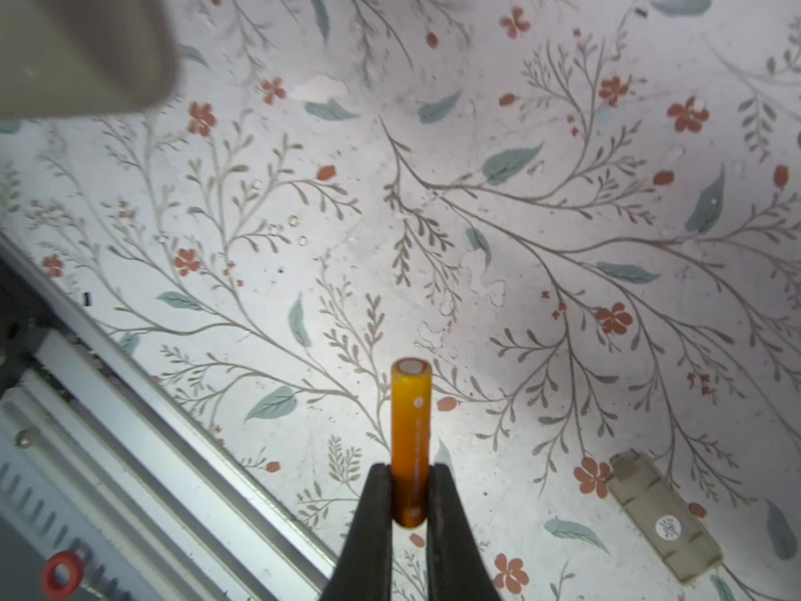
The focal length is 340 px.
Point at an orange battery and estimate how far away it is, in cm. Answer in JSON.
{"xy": [410, 416], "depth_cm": 7.8}
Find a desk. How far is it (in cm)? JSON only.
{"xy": [610, 234], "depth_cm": 16.4}
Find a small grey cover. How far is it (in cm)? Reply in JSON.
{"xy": [662, 520], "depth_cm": 15.9}
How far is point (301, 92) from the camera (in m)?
0.186
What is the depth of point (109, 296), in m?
0.203
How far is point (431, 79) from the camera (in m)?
0.176
